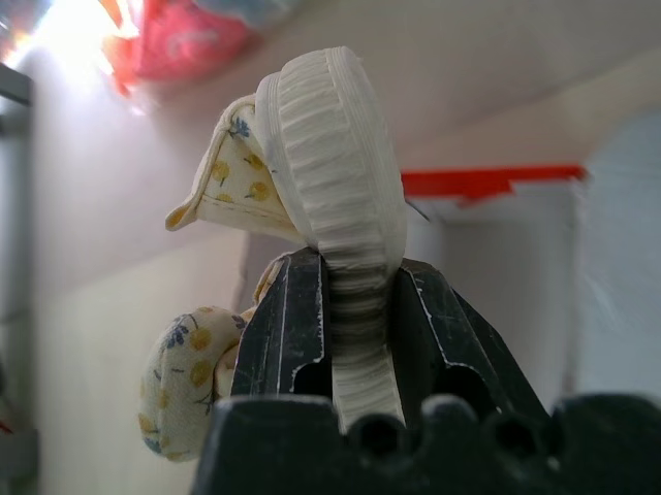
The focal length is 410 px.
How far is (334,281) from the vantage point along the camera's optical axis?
0.085 meters

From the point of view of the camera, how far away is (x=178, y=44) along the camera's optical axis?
0.973 feet

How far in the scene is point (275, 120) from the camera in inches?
3.36

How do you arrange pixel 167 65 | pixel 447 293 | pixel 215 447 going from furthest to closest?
pixel 167 65 > pixel 447 293 > pixel 215 447

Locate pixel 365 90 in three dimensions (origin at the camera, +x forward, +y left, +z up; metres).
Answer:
(0.085, -0.008, 0.033)

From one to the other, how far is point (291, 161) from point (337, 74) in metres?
0.020

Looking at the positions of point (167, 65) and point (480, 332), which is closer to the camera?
point (480, 332)

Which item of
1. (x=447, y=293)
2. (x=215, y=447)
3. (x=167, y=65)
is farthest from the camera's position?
(x=167, y=65)

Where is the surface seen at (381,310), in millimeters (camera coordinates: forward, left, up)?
(88, -12, -14)

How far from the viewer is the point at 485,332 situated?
2.71 inches

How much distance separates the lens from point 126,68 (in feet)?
1.104

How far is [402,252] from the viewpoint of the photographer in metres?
0.085

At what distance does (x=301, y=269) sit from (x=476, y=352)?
0.034 metres

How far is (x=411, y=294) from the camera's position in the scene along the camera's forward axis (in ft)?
0.247

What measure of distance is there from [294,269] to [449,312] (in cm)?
2.9

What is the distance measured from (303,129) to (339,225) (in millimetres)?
21

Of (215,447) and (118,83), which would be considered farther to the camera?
(118,83)

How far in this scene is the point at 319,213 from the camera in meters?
0.082

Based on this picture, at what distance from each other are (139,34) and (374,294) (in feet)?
1.037

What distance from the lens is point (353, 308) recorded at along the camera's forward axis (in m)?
0.087

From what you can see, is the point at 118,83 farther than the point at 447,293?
Yes

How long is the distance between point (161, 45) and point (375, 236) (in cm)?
29.5

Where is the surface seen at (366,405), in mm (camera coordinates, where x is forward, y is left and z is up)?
(96, -9, -37)
